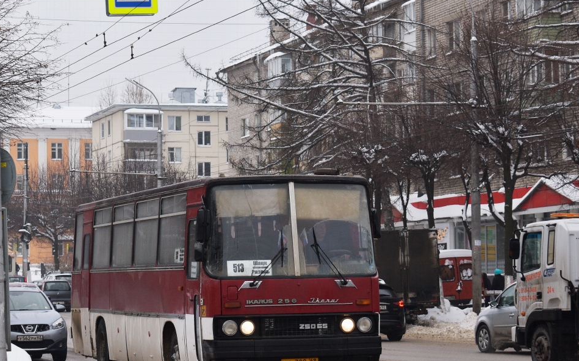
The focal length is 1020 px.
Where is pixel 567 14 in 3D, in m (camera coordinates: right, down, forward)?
(7.69, -4.58, 28.47)

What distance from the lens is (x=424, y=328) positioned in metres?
29.3

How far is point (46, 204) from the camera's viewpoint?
74310 mm

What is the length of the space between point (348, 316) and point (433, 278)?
60.0 feet

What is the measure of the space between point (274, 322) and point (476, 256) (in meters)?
18.4

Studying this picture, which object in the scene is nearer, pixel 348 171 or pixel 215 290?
pixel 215 290

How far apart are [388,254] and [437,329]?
2.56 meters

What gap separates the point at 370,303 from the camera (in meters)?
11.9

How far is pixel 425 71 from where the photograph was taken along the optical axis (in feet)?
111

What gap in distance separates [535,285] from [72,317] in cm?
812

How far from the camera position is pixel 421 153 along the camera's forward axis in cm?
3284

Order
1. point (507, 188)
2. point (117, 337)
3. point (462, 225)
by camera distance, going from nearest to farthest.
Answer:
point (117, 337) < point (507, 188) < point (462, 225)

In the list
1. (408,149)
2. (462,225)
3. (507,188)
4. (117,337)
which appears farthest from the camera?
(462,225)

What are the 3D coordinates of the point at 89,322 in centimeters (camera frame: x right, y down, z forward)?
(-335, 239, 1698)

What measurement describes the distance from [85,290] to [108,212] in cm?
190

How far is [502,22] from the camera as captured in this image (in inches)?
1085

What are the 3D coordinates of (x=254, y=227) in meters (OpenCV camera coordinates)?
(-0.40, 0.55, 11.79)

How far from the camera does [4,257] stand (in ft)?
36.8

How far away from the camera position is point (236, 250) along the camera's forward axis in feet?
38.3

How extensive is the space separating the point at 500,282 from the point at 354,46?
32.4 ft

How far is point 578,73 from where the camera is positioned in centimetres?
2419

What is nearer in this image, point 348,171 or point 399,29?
point 348,171

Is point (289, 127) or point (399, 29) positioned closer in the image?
point (289, 127)
